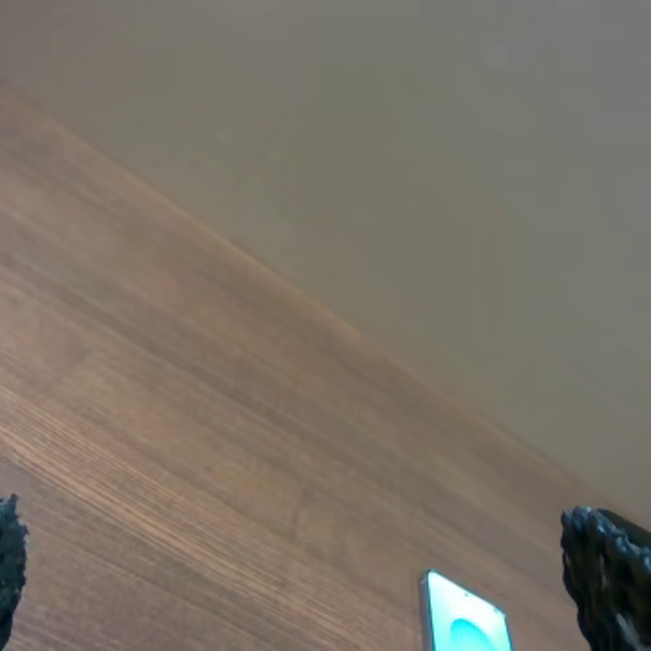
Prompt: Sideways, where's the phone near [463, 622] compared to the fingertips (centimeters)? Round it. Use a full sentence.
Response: The horizontal offset in the image from the tool tip to the phone near [463, 622] is 10 centimeters to the right.

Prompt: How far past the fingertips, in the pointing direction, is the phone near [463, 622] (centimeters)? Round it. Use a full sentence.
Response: Looking down the gripper's axis, the fingertips are behind the phone near [463, 622] by 18 centimeters.

